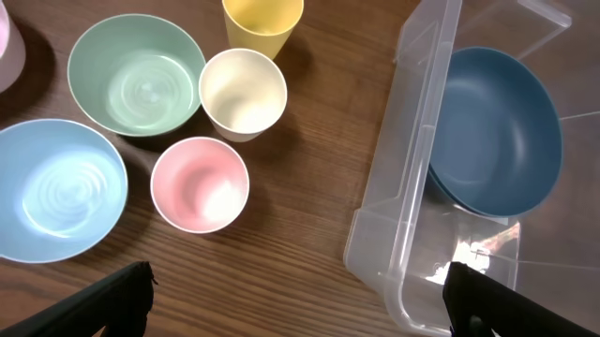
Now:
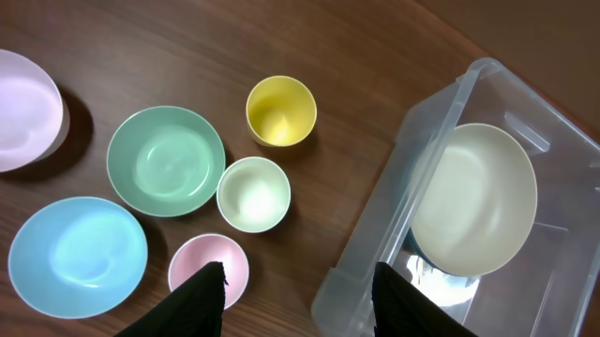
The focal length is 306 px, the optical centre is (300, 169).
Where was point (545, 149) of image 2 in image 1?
[567, 24]
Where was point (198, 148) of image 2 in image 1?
[177, 73]
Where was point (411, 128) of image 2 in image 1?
[412, 30]
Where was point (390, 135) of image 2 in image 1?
[390, 48]
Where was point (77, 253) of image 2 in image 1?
[48, 199]
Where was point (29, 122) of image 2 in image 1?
out of view
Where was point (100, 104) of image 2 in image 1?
[61, 33]
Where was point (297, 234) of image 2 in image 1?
[304, 161]
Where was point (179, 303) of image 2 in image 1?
on the gripper
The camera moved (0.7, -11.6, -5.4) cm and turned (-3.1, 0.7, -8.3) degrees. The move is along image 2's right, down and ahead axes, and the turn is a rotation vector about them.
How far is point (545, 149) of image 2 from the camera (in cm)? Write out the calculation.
Match in image 1: (567, 24)
Lens distortion: small
Without the rotation = (567, 24) rotated by (3.1, -0.7, 8.3) degrees = (586, 46)
Disparity in y = 46 - 149 = -103 px
Pixels from centre = 46 - 169 = -123 px
Depth = (focal length * move down - pixels from centre * move ahead) / disparity = (306 * (-11.6) - (-123) * (-5.4)) / (-103) = (-3549.6 - 664.2) / (-103) = -4213.8 / (-103) = 40.9 cm
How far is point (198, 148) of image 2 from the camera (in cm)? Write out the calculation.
Match in image 1: (177, 73)
Lens distortion: small
Without the rotation = (177, 73) rotated by (3.1, -0.7, 8.3) degrees = (187, 36)
Disparity in y = 36 - 148 = -112 px
Pixels from centre = 36 - 169 = -133 px
Depth = (focal length * move down - pixels from centre * move ahead) / disparity = (306 * (-11.6) - (-133) * (-5.4)) / (-112) = (-3549.6 - 718.2) / (-112) = -4267.8 / (-112) = 38.1 cm
